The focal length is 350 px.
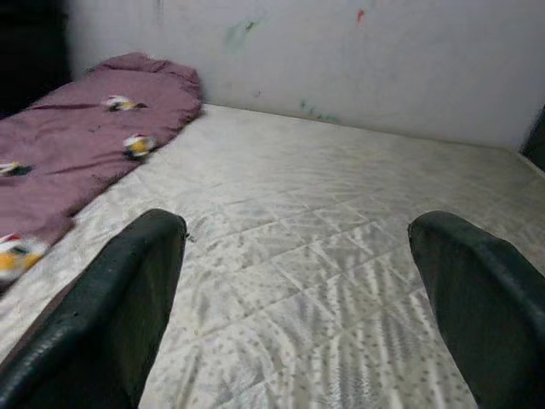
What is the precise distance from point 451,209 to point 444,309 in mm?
898

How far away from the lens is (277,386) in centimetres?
44.8

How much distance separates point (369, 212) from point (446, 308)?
2.509ft

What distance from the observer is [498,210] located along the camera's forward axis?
901 millimetres

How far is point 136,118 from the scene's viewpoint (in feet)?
3.519

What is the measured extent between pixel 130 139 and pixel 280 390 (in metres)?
0.751

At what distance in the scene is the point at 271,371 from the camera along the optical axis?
0.464m

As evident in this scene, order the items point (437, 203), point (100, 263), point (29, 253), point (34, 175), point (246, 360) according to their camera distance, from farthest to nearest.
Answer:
point (437, 203) > point (34, 175) > point (29, 253) > point (246, 360) > point (100, 263)

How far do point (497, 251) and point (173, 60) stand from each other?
4.770 feet

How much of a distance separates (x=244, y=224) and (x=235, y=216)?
35mm

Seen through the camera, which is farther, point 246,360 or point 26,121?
point 26,121

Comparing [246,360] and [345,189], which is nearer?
[246,360]

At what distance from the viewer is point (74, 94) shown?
3.747 ft

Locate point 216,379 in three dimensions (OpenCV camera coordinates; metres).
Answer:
(-0.071, 0.230, 0.447)

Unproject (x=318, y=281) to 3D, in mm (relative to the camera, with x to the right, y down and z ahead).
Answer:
(83, 143, 616)

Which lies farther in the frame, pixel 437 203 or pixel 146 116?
pixel 146 116

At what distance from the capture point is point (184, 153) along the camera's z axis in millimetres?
989

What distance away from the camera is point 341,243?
0.716 m

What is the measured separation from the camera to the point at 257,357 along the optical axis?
47.9cm

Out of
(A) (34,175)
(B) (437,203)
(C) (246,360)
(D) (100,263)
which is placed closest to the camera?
(D) (100,263)

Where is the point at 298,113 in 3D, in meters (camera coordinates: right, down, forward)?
(0.104, -0.344, 1.370)

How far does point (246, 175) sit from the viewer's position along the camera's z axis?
0.914m

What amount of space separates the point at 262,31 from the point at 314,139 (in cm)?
44.5
